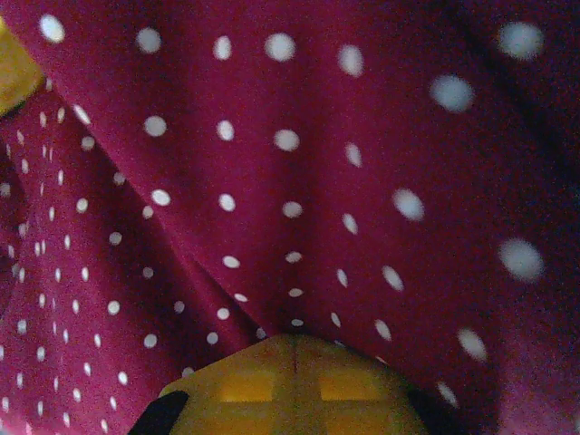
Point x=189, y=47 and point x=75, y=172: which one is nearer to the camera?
It's point x=189, y=47.

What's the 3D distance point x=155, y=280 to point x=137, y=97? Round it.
Approximately 6 cm.

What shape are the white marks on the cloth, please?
Round dots

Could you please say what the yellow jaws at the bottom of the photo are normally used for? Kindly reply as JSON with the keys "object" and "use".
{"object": "yellow gripper jaws", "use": "grasping and holding things"}

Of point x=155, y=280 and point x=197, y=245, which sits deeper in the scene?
Point x=155, y=280 is farther.

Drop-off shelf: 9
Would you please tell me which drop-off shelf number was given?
The drop-off shelf given is number 9.

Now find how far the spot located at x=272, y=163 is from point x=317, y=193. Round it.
Around 1 cm.

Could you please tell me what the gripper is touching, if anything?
The gripper appears to be touching a piece of dotted fabric.

